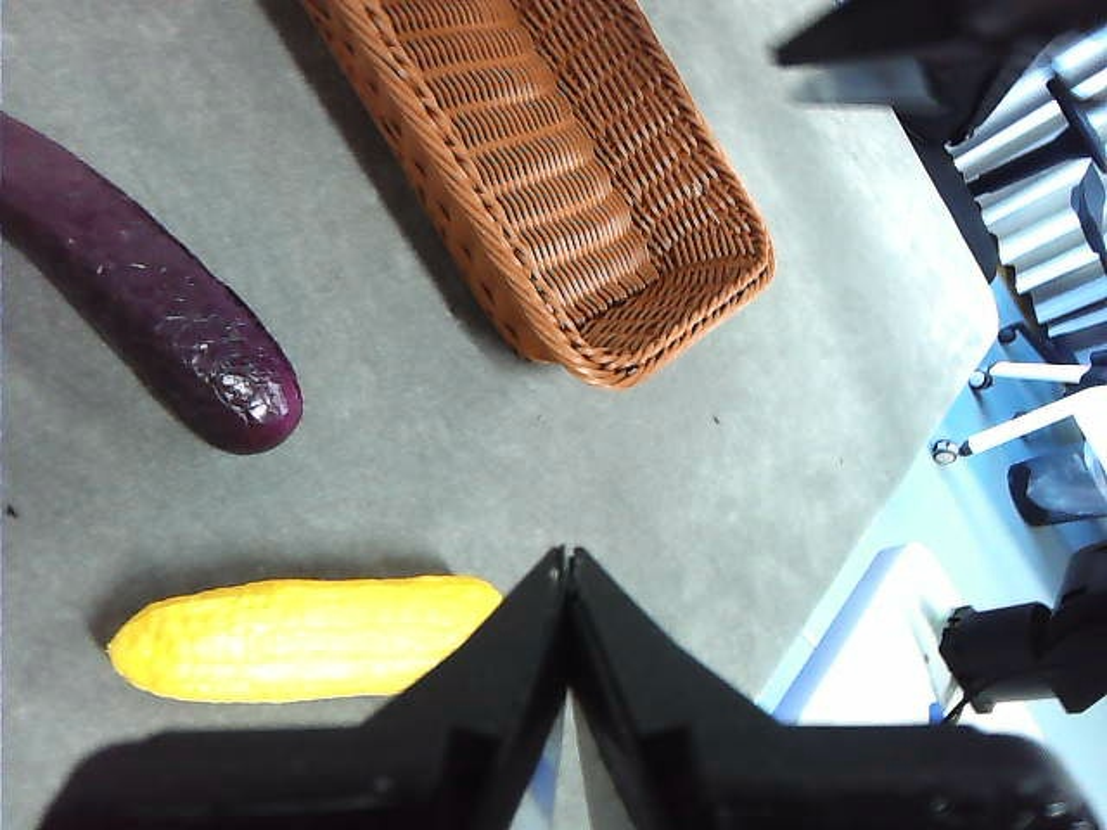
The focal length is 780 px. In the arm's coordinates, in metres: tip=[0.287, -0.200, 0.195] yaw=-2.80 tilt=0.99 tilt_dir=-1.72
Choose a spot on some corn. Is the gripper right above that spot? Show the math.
Corn: pixel (303, 638)
Going straight down, the gripper lands at: (284, 686)
Error right in the picture ≈ 0.002 m
Error up in the picture ≈ 0.013 m
Picture right, in the arm's axes = (cos(yaw), sin(yaw)) = (cos(-2.80), sin(-2.80)) = (-0.942, -0.335)
Picture up, in the arm's axes = (-sin(yaw), cos(yaw)) = (0.335, -0.942)
Move = error right × picture right + error up × picture up = 0.002 × (-0.942, -0.335) + 0.013 × (0.335, -0.942) = (0.002, -0.013) m
Target = tip + move = (0.287, -0.200) + (0.002, -0.013) = (0.289, -0.213) m
Distance to move = √(0.002² + (-0.013)²) = 0.013 m
Lined up (within 0.02 m)? 0.013 < 0.02, so yes
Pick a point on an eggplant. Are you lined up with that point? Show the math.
Eggplant: pixel (147, 286)
Going straight down, the gripper lands at: (284, 686)
Error right in the picture ≈ -0.066 m
Error up in the picture ≈ 0.117 m
Picture right, in the arm's axes = (cos(yaw), sin(yaw)) = (cos(-2.80), sin(-2.80)) = (-0.942, -0.335)
Picture up, in the arm's axes = (-sin(yaw), cos(yaw)) = (0.335, -0.942)
Move = error right × picture right + error up × picture up = -0.066 × (-0.942, -0.335) + 0.117 × (0.335, -0.942) = (0.101, -0.088) m
Target = tip + move = (0.287, -0.200) + (0.101, -0.088) = (0.388, -0.288) m
Distance to move = √(0.101² + (-0.088)²) = 0.134 m
Lined up (within 0.02 m)? 0.134 ≥ 0.02, so no
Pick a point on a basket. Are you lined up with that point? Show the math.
Basket: pixel (538, 165)
Going straight down, the gripper lands at: (284, 686)
Error right in the picture ≈ 0.098 m
Error up in the picture ≈ 0.281 m
Picture right, in the arm's axes = (cos(yaw), sin(yaw)) = (cos(-2.80), sin(-2.80)) = (-0.942, -0.335)
Picture up, in the arm's axes = (-sin(yaw), cos(yaw)) = (0.335, -0.942)
Move = error right × picture right + error up × picture up = 0.098 × (-0.942, -0.335) + 0.281 × (0.335, -0.942) = (0.002, -0.298) m
Target = tip + move = (0.287, -0.200) + (0.002, -0.298) = (0.289, -0.498) m
Distance to move = √(0.002² + (-0.298)²) = 0.298 m
Lined up (within 0.02 m)? 0.298 ≥ 0.02, so no
